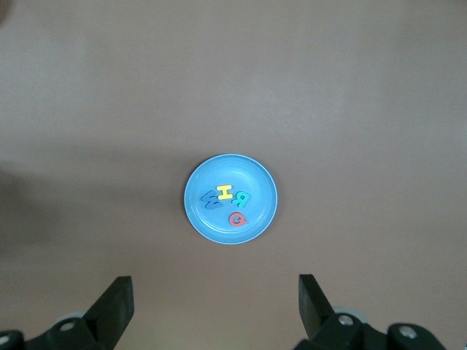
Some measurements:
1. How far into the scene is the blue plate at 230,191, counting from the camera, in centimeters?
60.9 cm.
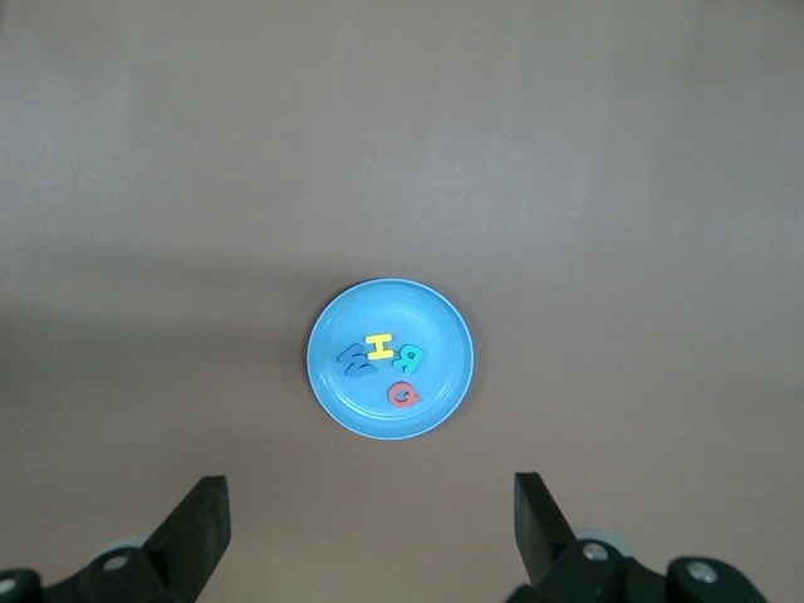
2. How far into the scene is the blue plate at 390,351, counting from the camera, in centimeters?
58.6 cm.
